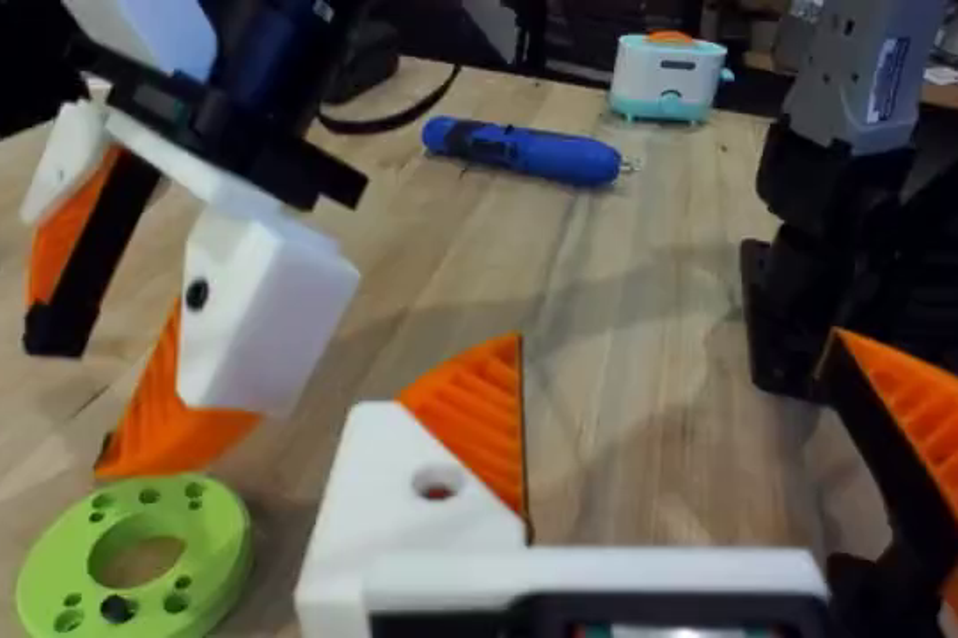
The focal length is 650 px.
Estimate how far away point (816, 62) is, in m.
0.385
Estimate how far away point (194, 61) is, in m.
0.191
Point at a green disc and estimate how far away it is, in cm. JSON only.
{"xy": [183, 507], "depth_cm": 29.5}
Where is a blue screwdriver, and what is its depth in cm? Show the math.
Pixel: (573, 160)
Opposite edges: (523, 172), (529, 130)
Apparent span = √((529 - 523)² + (172 - 130)²) = 42 px
Actual span ≈ 4.2 cm
Depth = focal length × actual span / apparent span = 650 × 4.2 / 42 = 65.0 cm
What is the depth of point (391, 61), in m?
0.863
